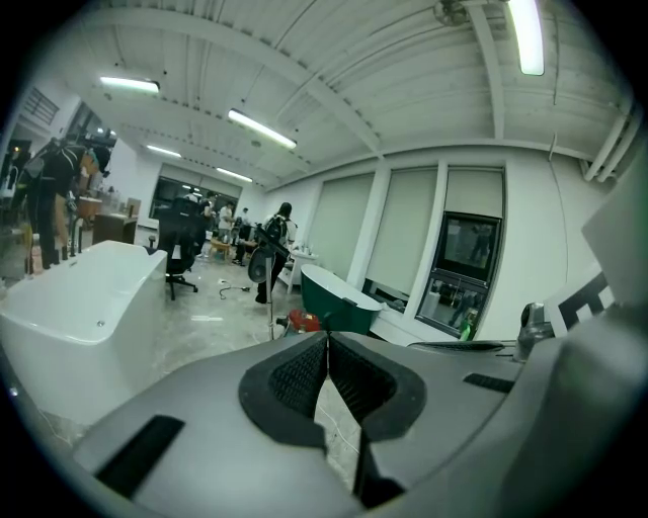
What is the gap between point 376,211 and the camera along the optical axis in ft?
7.349

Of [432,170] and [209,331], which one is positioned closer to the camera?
[209,331]

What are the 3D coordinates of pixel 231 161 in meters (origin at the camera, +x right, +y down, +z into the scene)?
(-2.965, -2.976, 3.883)

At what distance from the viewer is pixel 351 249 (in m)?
2.674

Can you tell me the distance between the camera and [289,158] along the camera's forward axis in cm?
310.4

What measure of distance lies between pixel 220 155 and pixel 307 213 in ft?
11.085

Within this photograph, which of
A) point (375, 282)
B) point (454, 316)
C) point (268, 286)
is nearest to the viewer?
point (268, 286)

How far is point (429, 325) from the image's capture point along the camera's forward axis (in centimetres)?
163.2

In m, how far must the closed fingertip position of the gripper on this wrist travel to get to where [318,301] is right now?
1.843

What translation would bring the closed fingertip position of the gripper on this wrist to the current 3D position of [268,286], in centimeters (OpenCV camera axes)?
(-39.7, 15.4, 88.0)

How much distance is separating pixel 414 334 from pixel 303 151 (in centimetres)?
379.8

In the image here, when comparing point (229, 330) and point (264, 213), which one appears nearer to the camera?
point (229, 330)

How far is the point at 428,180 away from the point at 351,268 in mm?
1763

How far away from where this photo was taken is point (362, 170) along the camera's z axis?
2620mm

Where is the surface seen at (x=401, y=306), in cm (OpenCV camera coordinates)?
(120.1, 79.8, 224.3)

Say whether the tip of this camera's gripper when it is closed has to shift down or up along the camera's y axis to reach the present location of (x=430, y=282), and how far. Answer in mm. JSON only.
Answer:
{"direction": "down", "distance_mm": 295}

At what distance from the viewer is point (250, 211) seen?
4.743m

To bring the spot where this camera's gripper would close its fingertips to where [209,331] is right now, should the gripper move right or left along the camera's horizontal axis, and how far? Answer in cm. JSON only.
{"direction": "left", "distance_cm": 110.8}

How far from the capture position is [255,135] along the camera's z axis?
248.1cm

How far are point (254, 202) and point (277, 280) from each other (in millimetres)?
3109

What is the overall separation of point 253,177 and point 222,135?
6.171ft

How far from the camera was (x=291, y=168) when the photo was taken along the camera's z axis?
394.6 centimetres

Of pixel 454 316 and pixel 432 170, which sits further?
pixel 432 170

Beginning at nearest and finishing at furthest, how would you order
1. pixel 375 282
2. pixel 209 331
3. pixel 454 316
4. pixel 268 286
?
pixel 268 286 < pixel 209 331 < pixel 454 316 < pixel 375 282

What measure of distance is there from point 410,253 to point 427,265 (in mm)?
352

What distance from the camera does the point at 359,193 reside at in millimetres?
2740

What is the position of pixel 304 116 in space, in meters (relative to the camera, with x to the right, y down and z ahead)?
(-0.343, -2.176, 1.880)
